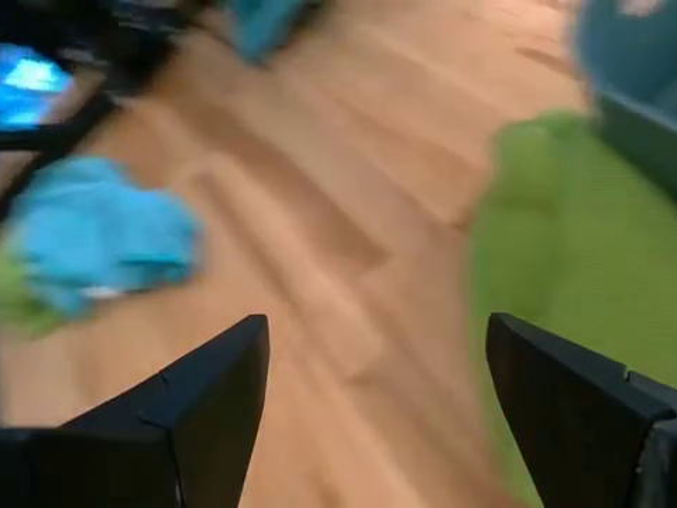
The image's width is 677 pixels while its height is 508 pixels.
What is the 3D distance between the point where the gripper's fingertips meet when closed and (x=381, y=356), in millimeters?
208

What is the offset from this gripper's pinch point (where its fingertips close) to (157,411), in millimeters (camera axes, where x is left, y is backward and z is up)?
(36, 48, -3)

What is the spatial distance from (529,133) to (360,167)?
15.8cm

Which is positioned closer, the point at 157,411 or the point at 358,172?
the point at 157,411

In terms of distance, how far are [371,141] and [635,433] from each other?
1.131 ft

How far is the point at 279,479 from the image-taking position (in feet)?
1.01

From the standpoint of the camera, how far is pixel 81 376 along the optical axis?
1.441ft

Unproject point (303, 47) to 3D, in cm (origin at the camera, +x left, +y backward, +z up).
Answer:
(3.6, -47.3, 21.4)

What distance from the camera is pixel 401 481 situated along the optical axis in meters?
0.27

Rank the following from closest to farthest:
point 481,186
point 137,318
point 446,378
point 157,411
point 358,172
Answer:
1. point 157,411
2. point 446,378
3. point 481,186
4. point 358,172
5. point 137,318

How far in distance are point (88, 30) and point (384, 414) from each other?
543 mm

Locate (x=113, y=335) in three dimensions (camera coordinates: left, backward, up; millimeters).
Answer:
(217, -440, -78)

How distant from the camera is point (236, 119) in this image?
479 millimetres

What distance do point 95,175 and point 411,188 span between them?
1.157 feet

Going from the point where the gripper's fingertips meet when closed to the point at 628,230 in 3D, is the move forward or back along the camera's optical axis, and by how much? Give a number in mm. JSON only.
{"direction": "forward", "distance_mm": 99}

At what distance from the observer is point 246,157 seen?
450 mm

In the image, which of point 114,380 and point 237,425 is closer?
point 237,425

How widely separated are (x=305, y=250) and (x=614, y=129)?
234mm

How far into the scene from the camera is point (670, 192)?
0.674 ft

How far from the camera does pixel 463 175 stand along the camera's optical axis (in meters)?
0.33

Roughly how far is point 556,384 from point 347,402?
245 mm

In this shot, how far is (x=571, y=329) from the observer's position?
226mm

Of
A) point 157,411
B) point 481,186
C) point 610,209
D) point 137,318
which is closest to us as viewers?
point 157,411

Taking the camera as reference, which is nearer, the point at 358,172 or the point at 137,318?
the point at 358,172

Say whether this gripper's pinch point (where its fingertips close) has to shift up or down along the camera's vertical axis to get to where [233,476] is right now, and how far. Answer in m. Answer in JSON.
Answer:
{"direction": "down", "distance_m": 0.021}

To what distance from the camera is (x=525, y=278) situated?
10.16 inches

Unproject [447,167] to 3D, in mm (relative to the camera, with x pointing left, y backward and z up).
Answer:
(-82, -341, 65)
